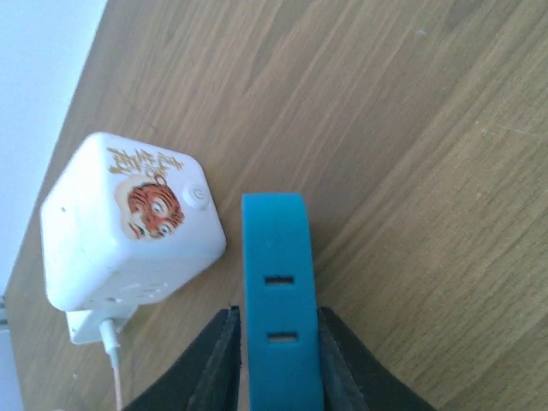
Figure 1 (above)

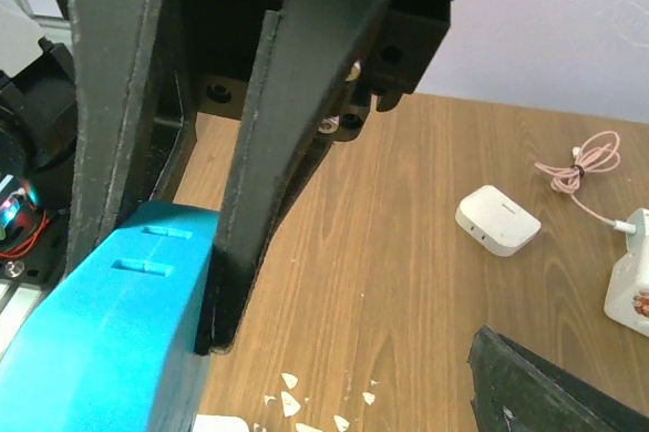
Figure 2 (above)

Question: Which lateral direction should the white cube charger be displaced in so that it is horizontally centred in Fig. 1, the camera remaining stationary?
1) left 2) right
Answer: 2) right

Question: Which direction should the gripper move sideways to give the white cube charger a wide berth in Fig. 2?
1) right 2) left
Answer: 2) left

